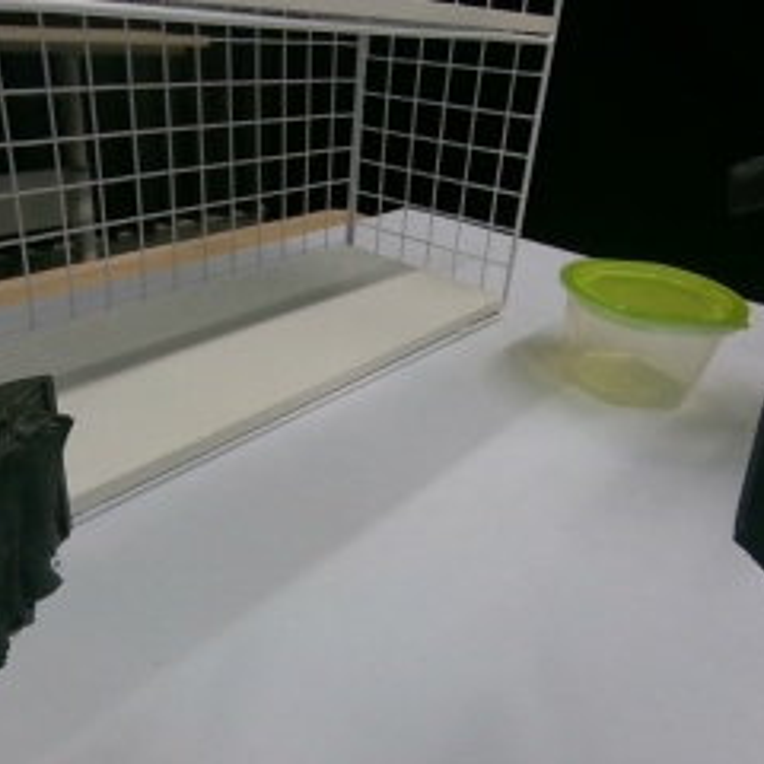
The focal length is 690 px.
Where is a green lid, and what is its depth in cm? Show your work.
Location: (647, 294)
Opposite edges: (566, 286), (747, 304)
Size in pixels = sqrt((747 - 566)^2 + (304 - 286)^2) = 182 px
Actual size: about 10.1 cm
Distance from the camera = focal length * actual size / size in pixels = 690 * 10.1 / 182 = 38.3 cm
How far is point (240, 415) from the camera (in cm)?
34.1
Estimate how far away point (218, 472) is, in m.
0.322
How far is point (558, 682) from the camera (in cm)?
23.2
